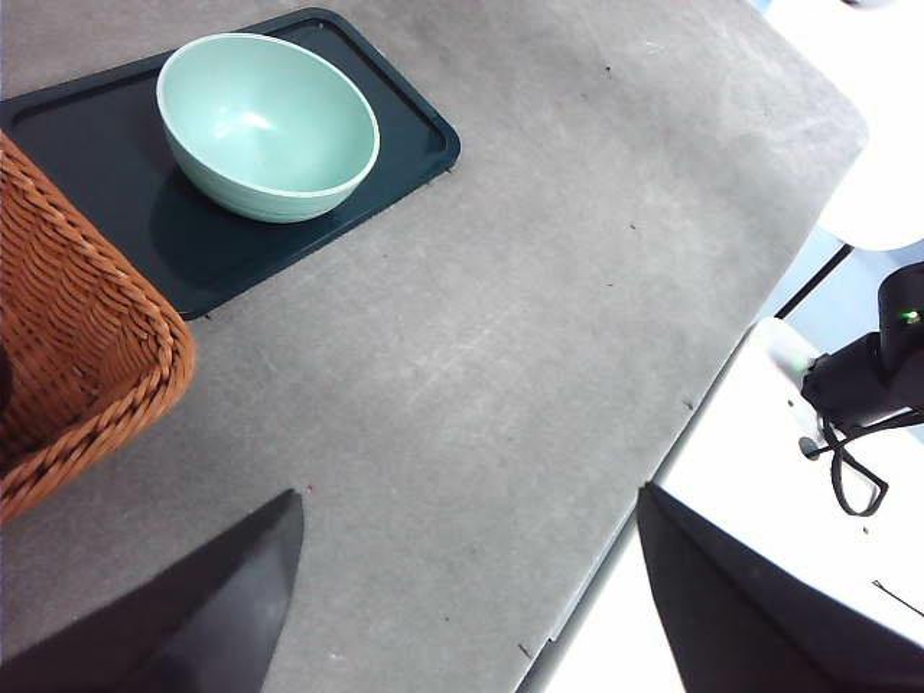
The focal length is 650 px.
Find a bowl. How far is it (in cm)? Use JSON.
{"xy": [270, 130], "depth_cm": 43.1}
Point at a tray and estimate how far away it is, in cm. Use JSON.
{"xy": [91, 130], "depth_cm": 38.5}
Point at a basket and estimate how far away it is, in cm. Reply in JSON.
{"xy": [101, 352], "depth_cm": 30.3}
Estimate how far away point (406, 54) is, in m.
0.533
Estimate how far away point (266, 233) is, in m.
0.400
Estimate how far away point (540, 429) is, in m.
0.415
